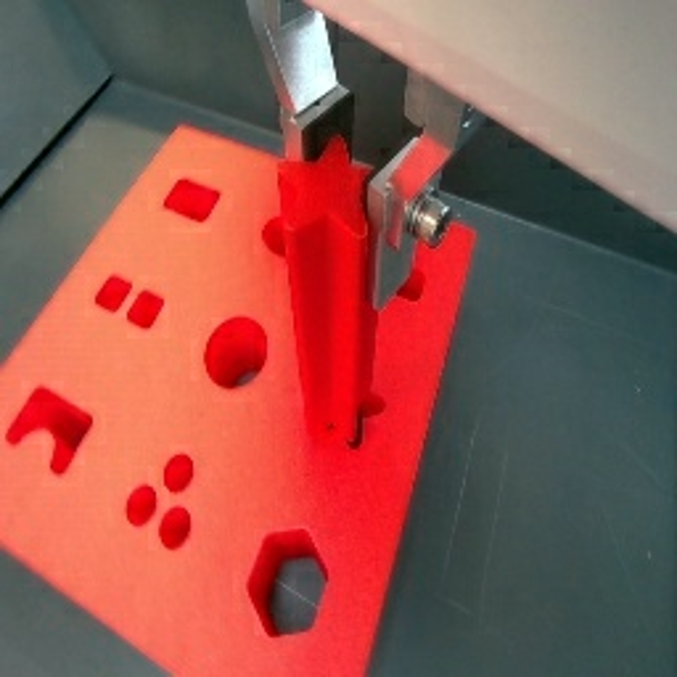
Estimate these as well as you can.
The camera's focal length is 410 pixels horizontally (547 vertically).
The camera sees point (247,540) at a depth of 19.0 cm.
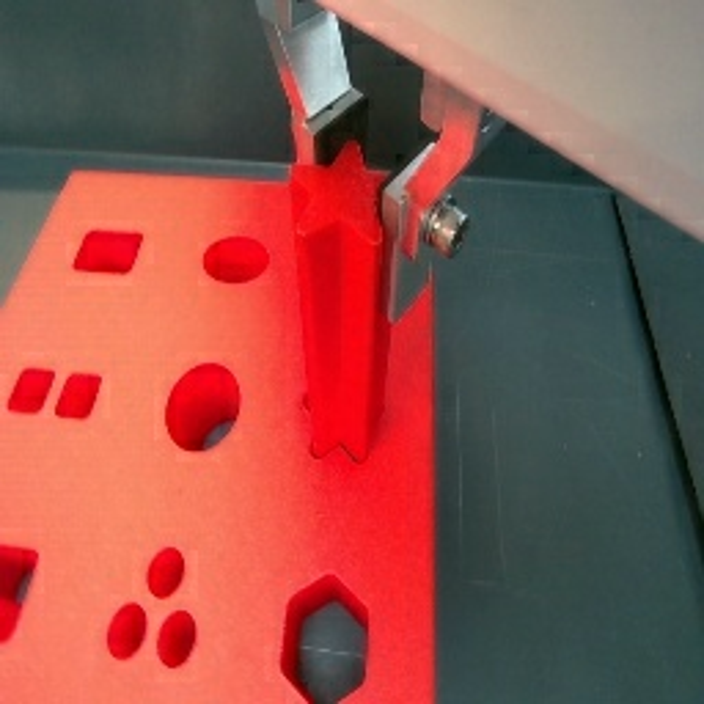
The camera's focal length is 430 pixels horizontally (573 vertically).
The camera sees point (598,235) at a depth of 31.6 cm.
